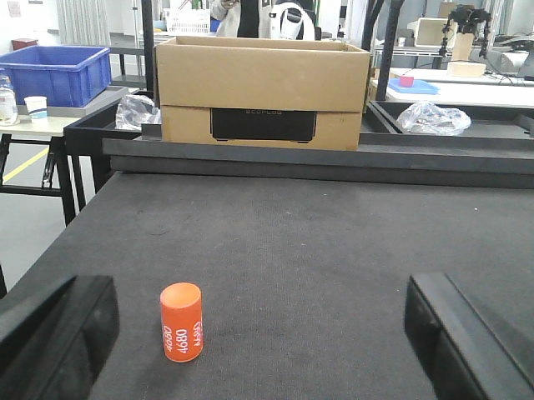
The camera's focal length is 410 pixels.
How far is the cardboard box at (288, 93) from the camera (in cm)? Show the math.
True size ~ 45.9 cm
Edges: (158, 88), (365, 97)
Size in pixels = sqrt((365 - 158)**2 + (97 - 88)**2) = 207 px
Depth = focal length * true size / size in pixels = 410 * 45.9 / 207 = 90.9 cm
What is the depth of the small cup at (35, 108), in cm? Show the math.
True size ~ 8.8 cm
Edges: (35, 96), (37, 121)
Size in pixels = sqrt((37 - 35)**2 + (121 - 96)**2) = 25 px
Depth = focal length * true size / size in pixels = 410 * 8.8 / 25 = 144.3 cm
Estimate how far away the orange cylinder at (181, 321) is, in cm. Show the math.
True size ~ 9.0 cm
Edges: (179, 282), (184, 361)
Size in pixels = sqrt((184 - 179)**2 + (361 - 282)**2) = 79 px
Depth = focal length * true size / size in pixels = 410 * 9.0 / 79 = 46.7 cm
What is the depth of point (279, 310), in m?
0.568
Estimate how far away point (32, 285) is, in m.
0.598
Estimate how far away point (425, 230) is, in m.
0.788
